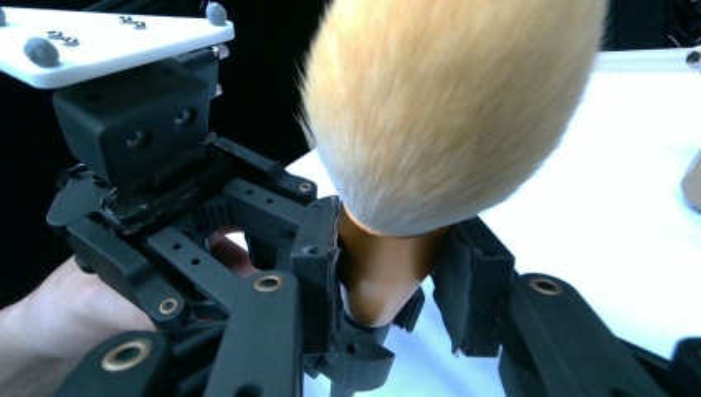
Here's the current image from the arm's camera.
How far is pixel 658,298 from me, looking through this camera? Roughly 0.182 meters.
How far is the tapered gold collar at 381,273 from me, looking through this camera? Roughly 0.083 meters.
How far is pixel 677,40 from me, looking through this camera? Roughly 1.146 meters.
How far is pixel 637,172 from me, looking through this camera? Roughly 0.251 meters.
